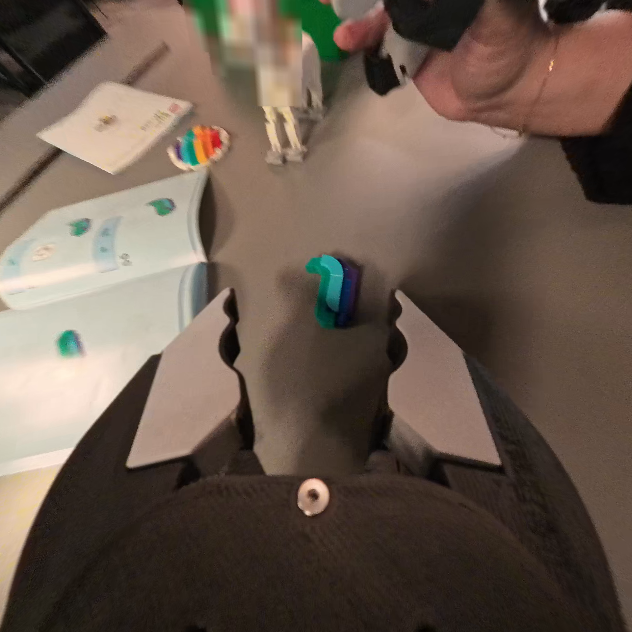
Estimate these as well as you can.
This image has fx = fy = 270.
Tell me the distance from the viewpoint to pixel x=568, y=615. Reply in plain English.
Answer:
Pixel x=568, y=615 sits about 1.5 in away.
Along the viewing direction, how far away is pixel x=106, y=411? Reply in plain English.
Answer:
The camera is 2.7 in from pixel x=106, y=411.
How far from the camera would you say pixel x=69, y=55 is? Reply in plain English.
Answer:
Around 54.4 in.
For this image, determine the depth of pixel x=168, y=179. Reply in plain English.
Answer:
10.4 in from the camera.
